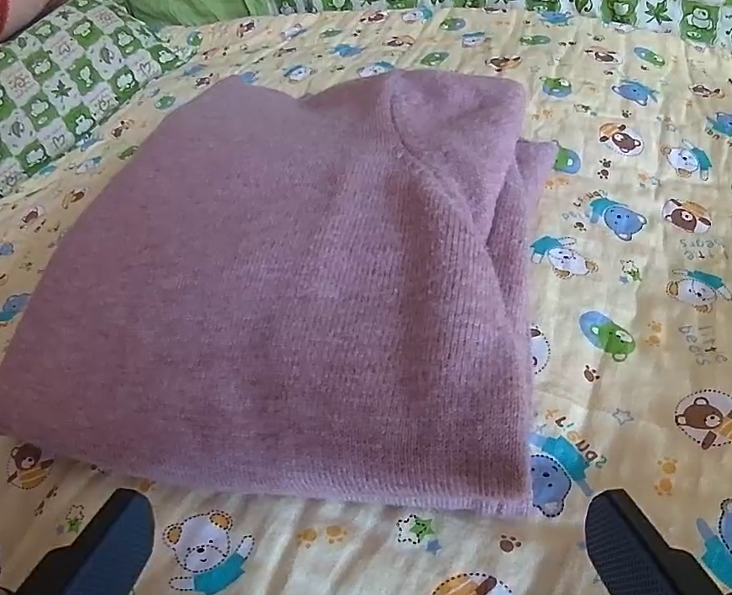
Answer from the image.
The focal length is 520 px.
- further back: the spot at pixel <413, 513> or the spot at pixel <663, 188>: The spot at pixel <663, 188>.
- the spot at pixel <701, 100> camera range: 0.322 m.
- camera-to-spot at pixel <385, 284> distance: 0.179 m.
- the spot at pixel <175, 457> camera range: 0.161 m.
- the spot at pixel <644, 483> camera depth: 0.158 m.
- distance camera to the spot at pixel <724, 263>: 0.235 m.
